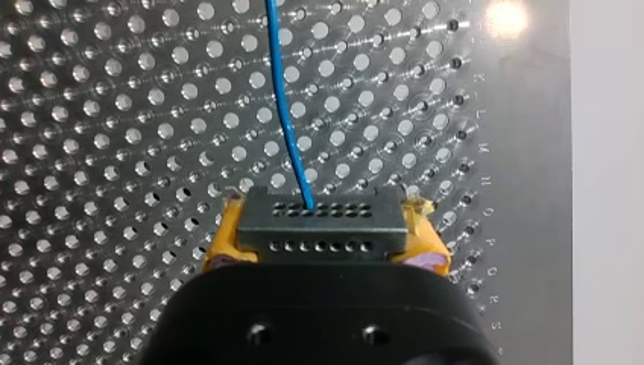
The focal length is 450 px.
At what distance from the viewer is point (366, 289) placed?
0.080 metres

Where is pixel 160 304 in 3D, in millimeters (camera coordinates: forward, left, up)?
(308, 108, -79)

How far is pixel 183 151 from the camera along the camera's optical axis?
0.905ft

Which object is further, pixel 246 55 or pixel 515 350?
pixel 515 350

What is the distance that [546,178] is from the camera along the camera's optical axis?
0.270 metres

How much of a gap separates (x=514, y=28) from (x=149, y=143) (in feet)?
0.716

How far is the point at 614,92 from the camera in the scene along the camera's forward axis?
0.257 m

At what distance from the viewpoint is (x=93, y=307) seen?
0.312 meters

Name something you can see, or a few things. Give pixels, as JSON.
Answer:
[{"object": "connector", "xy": [318, 218]}]

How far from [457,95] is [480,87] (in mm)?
13

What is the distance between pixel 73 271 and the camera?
0.304 metres

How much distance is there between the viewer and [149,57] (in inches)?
10.26

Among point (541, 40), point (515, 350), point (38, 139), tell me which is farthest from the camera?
point (515, 350)

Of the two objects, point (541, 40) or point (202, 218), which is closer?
point (541, 40)

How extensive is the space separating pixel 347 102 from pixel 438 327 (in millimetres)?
203

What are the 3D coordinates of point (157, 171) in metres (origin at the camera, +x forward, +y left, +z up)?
(0.280, 0.101, 0.010)

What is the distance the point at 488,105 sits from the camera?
259 millimetres

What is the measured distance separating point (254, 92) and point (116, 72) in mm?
81
